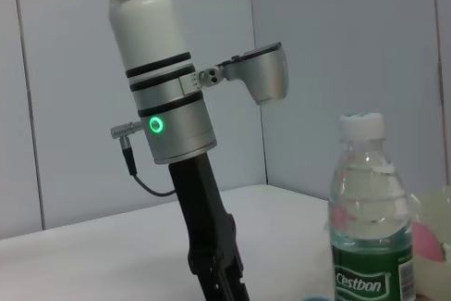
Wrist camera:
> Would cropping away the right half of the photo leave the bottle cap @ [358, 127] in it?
no
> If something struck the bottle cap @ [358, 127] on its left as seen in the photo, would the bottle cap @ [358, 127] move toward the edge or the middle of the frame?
the edge
